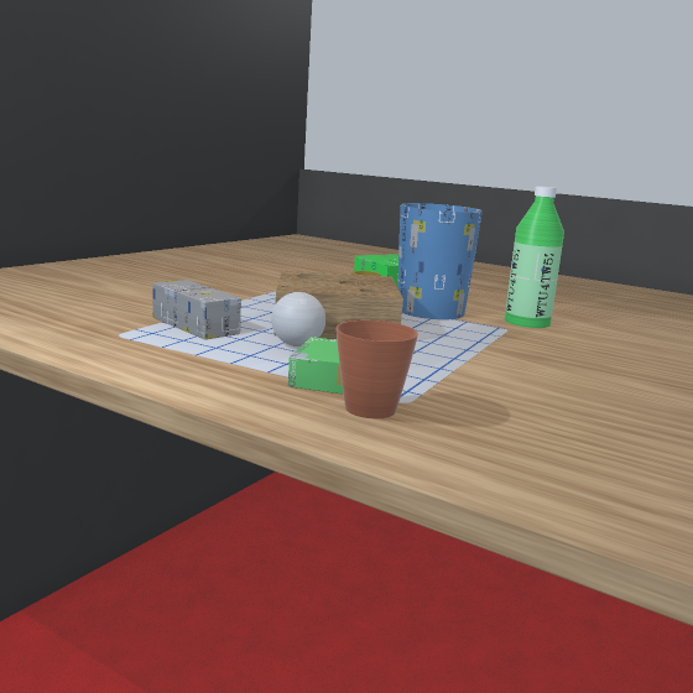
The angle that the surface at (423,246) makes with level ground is 87 degrees.
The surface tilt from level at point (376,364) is 80 degrees.
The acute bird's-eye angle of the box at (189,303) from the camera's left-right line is 46 degrees.
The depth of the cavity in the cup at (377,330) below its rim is 7.7 centimeters.
